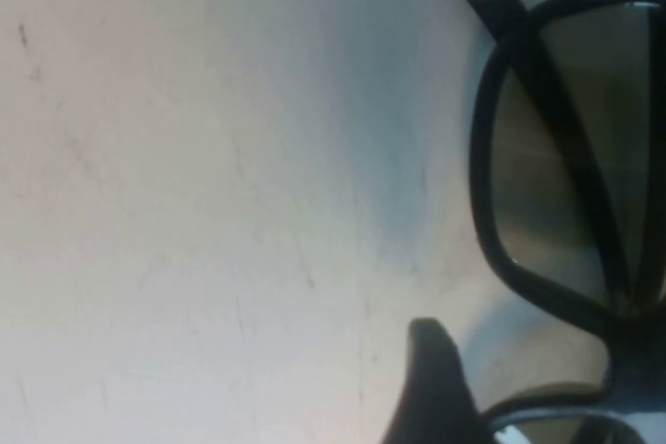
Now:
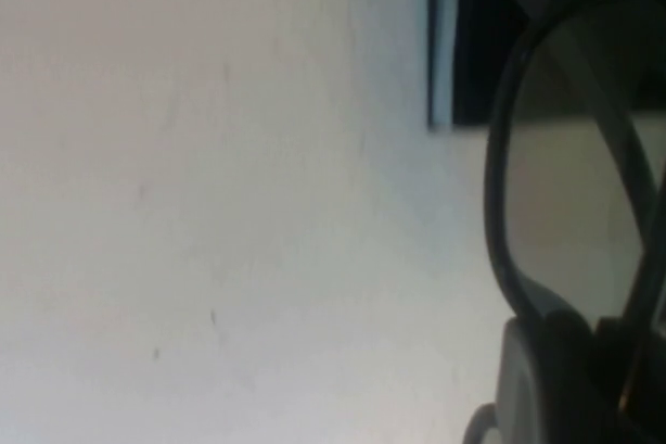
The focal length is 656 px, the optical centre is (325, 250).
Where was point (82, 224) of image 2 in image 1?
out of view
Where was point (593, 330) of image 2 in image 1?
on the gripper
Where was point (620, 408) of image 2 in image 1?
on the gripper
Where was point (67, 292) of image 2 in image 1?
out of view
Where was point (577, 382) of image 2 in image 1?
on the gripper
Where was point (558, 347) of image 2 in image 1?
on the gripper
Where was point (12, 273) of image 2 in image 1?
out of view
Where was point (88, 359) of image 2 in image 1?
out of view
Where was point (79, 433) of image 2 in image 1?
out of view
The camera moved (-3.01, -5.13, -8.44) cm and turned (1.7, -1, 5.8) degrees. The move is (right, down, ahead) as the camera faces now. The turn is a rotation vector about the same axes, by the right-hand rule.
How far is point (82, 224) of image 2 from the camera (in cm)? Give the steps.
In image 1: out of view, so can't triangulate
Estimated depth ≈ 22.6 cm
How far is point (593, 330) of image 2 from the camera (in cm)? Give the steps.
In image 1: it moves with the camera, so can't triangulate
Estimated depth ≈ 11.1 cm
